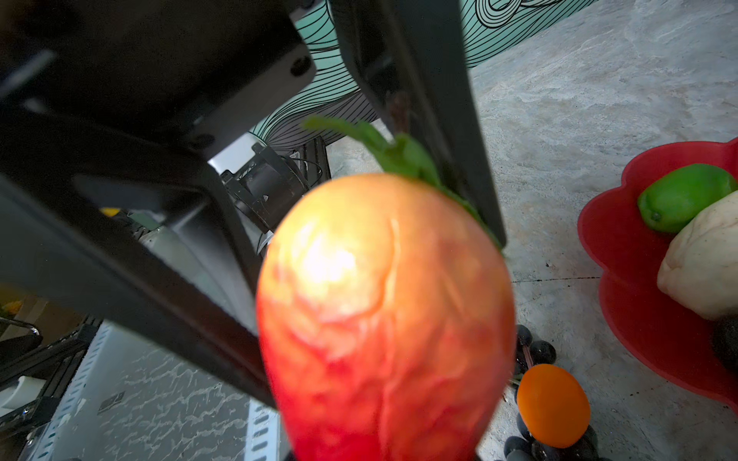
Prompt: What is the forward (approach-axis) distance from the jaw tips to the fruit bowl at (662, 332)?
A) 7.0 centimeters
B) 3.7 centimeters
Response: A

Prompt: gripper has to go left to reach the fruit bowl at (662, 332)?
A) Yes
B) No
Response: B

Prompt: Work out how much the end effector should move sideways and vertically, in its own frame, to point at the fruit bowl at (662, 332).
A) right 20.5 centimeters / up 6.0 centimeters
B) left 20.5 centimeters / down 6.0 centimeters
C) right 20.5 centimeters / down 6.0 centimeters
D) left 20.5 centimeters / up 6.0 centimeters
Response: C

